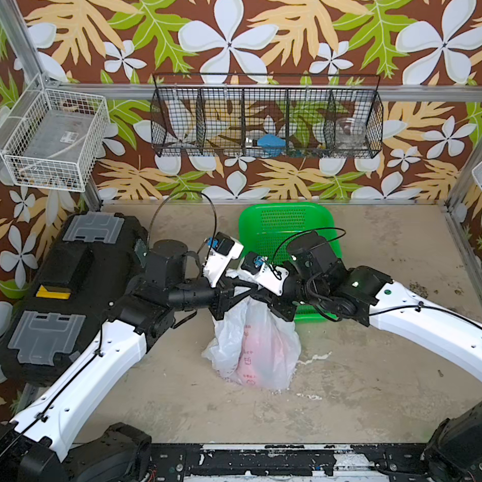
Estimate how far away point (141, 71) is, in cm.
92.2
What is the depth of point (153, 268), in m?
0.588
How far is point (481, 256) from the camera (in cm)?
112.3
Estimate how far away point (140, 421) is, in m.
0.820
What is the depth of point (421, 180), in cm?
121.1
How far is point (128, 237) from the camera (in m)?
0.922
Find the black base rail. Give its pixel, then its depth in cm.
(167, 465), 75.7 cm
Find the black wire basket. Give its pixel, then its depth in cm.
(231, 116), 99.9 cm
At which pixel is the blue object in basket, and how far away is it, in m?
(272, 144), 0.966 m
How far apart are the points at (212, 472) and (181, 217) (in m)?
0.718
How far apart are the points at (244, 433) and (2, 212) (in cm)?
70.2
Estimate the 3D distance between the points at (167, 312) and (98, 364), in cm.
13.0
